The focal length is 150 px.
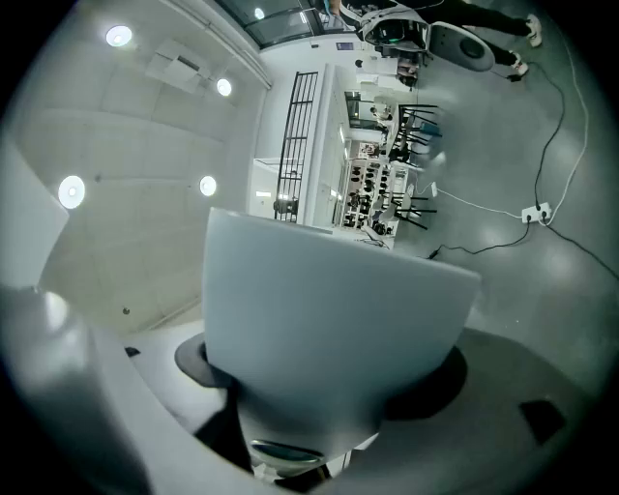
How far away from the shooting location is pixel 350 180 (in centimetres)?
467.0

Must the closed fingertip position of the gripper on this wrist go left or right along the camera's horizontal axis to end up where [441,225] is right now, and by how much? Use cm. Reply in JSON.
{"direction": "right", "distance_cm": 191.9}

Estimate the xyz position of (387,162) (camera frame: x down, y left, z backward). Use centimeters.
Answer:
(-240.4, -221.8, -370.5)

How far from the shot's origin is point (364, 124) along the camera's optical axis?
4189mm

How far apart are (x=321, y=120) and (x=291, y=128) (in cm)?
91.9

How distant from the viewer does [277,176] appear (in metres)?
4.318

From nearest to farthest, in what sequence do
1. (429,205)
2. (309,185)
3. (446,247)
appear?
1. (446,247)
2. (429,205)
3. (309,185)

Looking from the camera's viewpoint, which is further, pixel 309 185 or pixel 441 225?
pixel 309 185

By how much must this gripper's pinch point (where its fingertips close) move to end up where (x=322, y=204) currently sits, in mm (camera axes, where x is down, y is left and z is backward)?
(-1297, -335, -4342)

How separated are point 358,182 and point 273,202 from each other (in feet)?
9.485

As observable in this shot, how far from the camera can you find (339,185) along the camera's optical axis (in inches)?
194.58

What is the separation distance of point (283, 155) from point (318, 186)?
57.19 inches

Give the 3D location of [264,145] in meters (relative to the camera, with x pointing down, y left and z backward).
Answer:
(-3.096, 1.484, -3.945)

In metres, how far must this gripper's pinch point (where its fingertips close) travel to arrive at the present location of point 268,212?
4.770

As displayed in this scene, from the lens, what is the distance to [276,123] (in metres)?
3.681

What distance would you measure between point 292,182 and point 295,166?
0.481 m

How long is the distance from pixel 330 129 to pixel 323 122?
0.358m

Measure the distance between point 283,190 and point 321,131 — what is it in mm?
2095

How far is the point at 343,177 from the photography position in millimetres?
4885

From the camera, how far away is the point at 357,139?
4.494m

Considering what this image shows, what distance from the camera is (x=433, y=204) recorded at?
200.8cm

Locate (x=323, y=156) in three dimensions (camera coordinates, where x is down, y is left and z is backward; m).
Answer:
(-2.533, -0.329, -3.813)

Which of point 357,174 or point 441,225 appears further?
point 357,174

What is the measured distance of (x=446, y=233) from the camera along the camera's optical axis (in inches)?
62.74

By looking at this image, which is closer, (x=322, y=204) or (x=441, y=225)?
(x=441, y=225)

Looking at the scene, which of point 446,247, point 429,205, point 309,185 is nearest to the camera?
point 446,247
